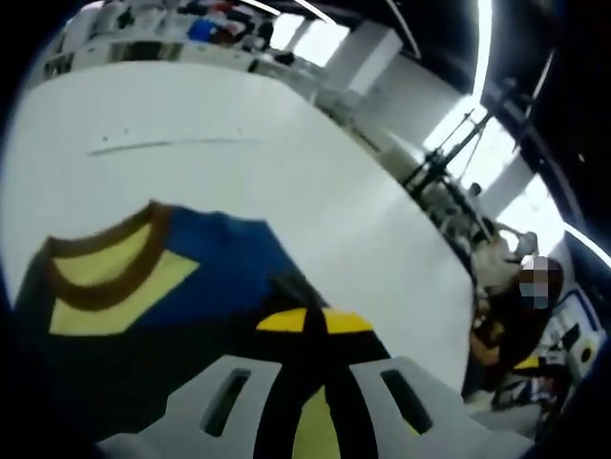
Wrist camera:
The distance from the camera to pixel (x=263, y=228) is 21 cm.
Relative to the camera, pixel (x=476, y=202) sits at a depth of 246 cm.
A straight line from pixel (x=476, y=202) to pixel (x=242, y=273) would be 357 cm long.
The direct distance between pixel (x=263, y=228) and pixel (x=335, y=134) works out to 51 cm.
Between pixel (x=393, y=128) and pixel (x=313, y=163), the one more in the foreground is pixel (x=313, y=163).
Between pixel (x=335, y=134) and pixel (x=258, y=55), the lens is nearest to pixel (x=335, y=134).
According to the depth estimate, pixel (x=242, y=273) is 16 cm from the camera.
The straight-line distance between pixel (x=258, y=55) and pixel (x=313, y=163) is 232 cm.
